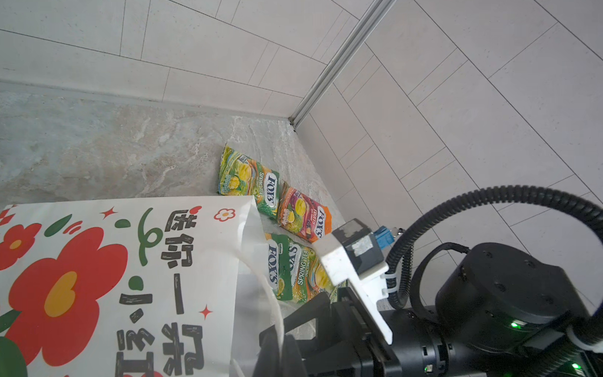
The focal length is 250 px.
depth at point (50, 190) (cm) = 33.3
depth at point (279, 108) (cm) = 86.4
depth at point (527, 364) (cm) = 21.3
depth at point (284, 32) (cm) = 63.1
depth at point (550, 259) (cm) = 56.5
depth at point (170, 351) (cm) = 12.0
